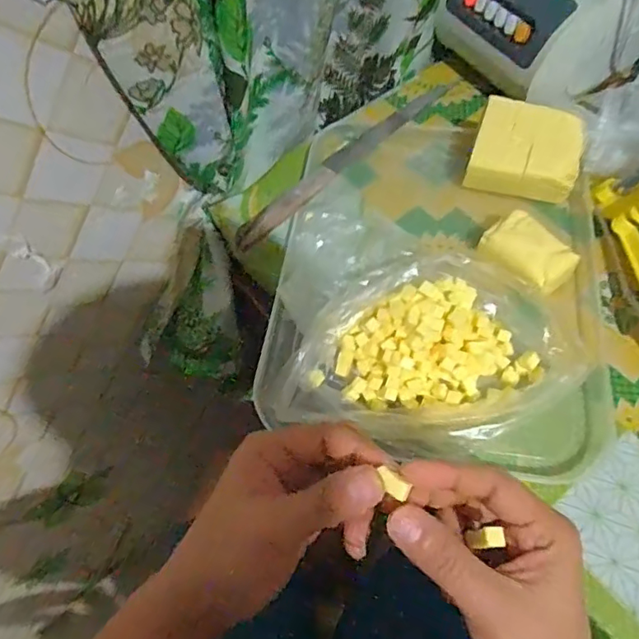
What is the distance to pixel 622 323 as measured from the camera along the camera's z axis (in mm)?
400

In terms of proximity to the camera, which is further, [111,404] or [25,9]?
[111,404]

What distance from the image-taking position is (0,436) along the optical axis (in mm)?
525

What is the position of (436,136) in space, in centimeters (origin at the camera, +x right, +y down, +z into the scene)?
(10.9, -17.2, 48.9)

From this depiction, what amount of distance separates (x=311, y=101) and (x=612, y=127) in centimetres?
24.5

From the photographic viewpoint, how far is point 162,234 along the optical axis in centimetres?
47.7

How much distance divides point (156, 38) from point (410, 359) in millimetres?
247

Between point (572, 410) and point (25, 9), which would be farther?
point (572, 410)

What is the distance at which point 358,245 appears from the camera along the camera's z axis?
43.6cm

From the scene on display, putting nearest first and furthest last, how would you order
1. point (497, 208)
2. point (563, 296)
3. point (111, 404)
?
point (563, 296), point (497, 208), point (111, 404)

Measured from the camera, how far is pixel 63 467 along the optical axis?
63.8 centimetres

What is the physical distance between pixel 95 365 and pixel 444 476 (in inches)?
16.74

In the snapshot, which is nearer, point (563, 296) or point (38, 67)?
point (38, 67)

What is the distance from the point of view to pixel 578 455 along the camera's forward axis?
0.349 metres

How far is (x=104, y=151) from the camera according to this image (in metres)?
0.389

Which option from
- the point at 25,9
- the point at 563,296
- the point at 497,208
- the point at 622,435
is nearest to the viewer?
the point at 25,9

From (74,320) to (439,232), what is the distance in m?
0.341

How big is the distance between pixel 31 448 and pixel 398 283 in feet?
1.496

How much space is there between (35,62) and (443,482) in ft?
1.095

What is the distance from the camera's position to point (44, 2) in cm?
29.7

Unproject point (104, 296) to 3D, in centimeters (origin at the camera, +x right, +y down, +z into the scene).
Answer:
(-20.2, -2.2, 49.0)

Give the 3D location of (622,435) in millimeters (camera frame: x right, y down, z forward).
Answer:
(207, 79, 356)

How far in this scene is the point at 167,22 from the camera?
0.277 m
